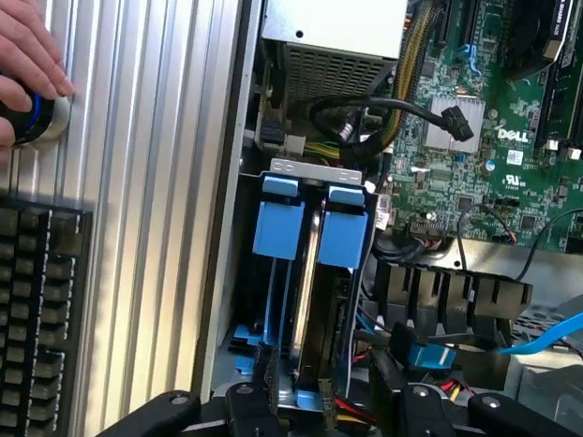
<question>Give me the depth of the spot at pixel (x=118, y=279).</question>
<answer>34.2 centimeters</answer>
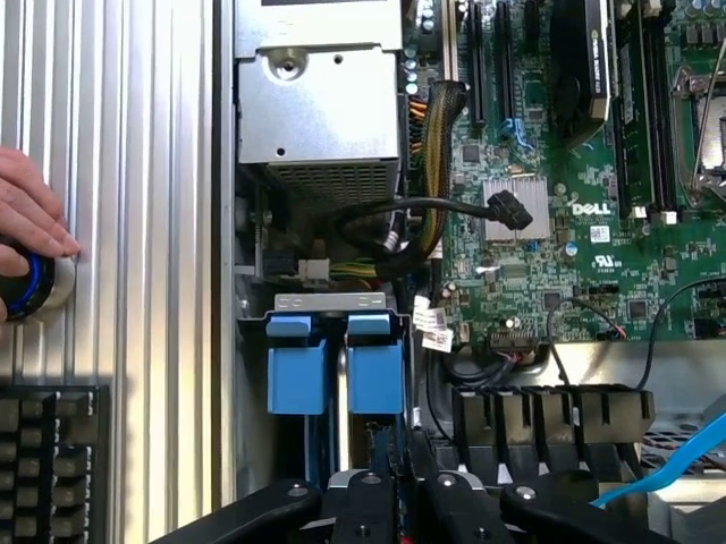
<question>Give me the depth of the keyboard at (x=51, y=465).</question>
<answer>30.2 centimeters</answer>
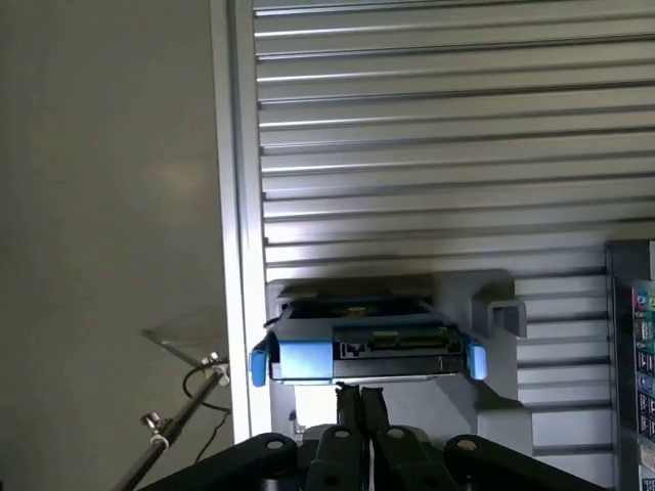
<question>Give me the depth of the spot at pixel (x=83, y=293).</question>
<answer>121.5 centimeters</answer>
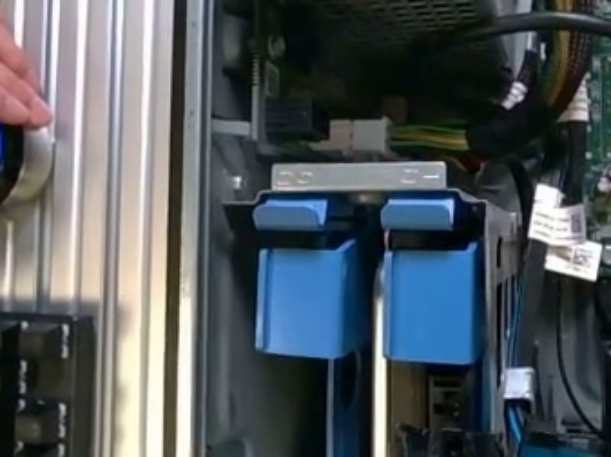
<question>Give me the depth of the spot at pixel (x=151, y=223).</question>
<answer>37.9 centimeters</answer>
